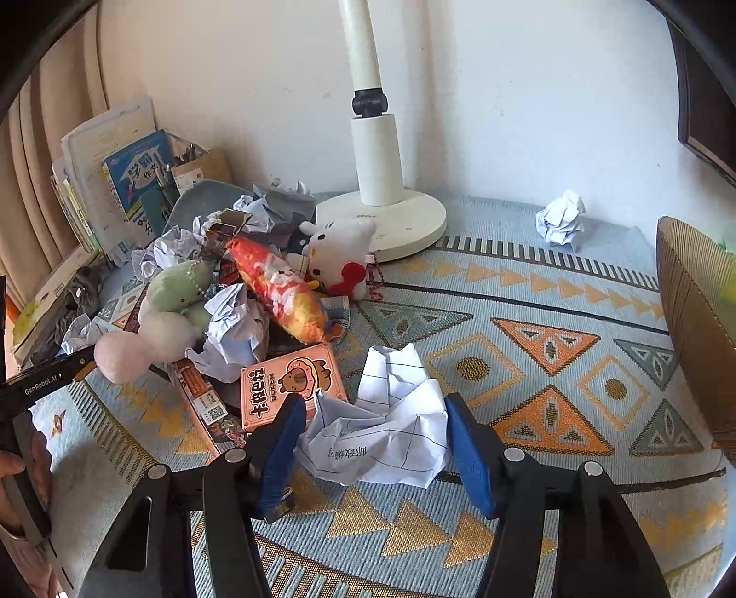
Q: Please report how much more distance separates the camera from the spot at pixel (249, 405) than from the spot at pixel (318, 432).
A: ~26 millimetres
Q: I'm wondering how far the spot at pixel (249, 405) is from the spot at pixel (380, 376).
A: ~68 millimetres
Q: I want to know how far the spot at pixel (453, 406) is from the camera.
A: ~99 millimetres
Q: Need to know the nearer one: the spot at pixel (352, 332) or the spot at pixel (380, 376).
A: the spot at pixel (380, 376)
Q: Tell me the distance from the camera to the spot at pixel (428, 360).
A: ~153 millimetres
Q: Checking: how far is the spot at pixel (333, 327) from my camera right now?
A: ~169 millimetres
Q: I want to know how far the spot at pixel (453, 406) is from the spot at pixel (352, 332).
A: ~91 millimetres
Q: From the spot at pixel (428, 360), how far is the spot at pixel (333, 327)?
A: ~59 millimetres
